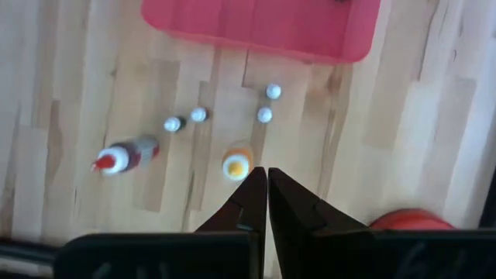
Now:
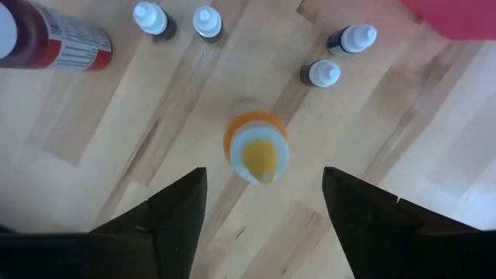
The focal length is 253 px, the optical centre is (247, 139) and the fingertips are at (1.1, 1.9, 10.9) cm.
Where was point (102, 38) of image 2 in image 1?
[154, 142]
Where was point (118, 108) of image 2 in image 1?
[170, 173]
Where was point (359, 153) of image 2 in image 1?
[313, 145]
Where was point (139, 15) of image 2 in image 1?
[167, 126]
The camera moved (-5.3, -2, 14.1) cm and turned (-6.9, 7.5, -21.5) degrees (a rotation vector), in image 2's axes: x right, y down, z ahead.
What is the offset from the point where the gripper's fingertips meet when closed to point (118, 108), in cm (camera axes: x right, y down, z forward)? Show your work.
In image 1: (170, 173)
Lens distortion: small, but the point shifts too little to triangulate reliably
Depth by eye: about 20.0 cm
Right of the camera = (x - centre x) * depth / focal length = (118 - 247) * 20.0 / 253 = -10.2 cm
Down from the camera = (y - centre y) * depth / focal length = (108 - 139) * 20.0 / 253 = -2.5 cm
Offset = (right, down, depth) - fingertips = (-10.2, -2.5, 20.0) - (1.1, 1.9, 10.9) = (-11.3, -4.4, 9.1) cm
Would the fingertips close on that exact spot? no
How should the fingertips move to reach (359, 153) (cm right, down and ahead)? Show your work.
In image 1: (313, 145)
Lens distortion: small
Corrected for the turn = (313, 145) rotated by (6.9, -7.5, 21.5) degrees = (278, 133)
Parallax in x = 278 - 359 = -81 px
Pixels from centre = 278 - 247 = 31 px
Depth = (focal length * move right - pixels from centre * move ahead) / parallax = (253 * (-5.3) - 31 * 14.1) / (-81) = (-1340.9 - 437.1) / (-81) = -1778 / (-81) = 22.0 cm
Right of the camera: about 9.9 cm
Down from the camera: about 1.2 cm
Offset = (right, down, depth) - fingertips = (9.9, 1.2, 22.0) - (1.1, 1.9, 10.9) = (8.8, -0.7, 11.1) cm
Would the fingertips close on that exact spot? no
